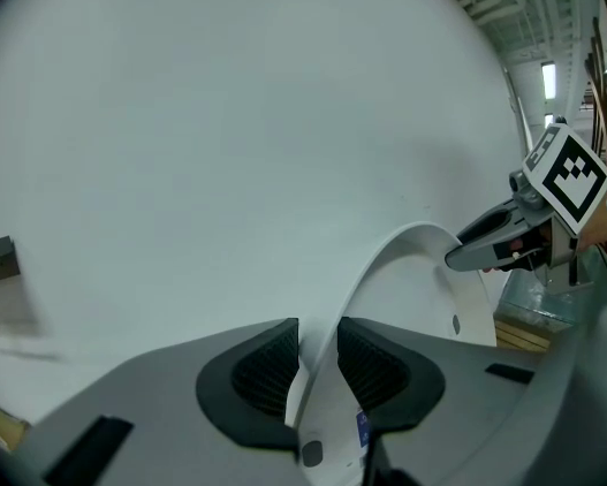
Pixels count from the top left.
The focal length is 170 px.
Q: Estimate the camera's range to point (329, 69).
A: 6 in
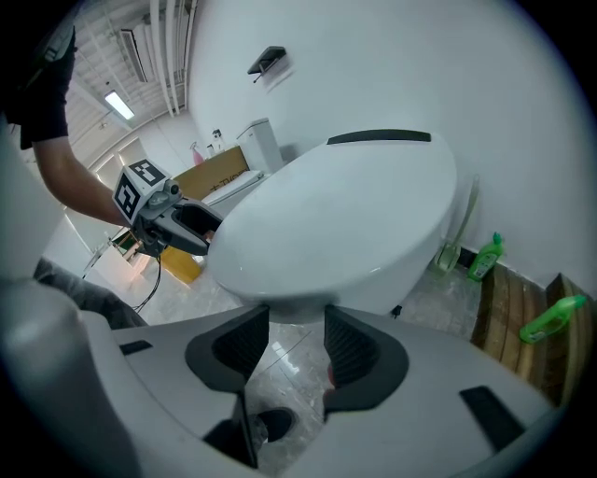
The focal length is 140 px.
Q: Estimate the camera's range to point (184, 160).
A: 123 in
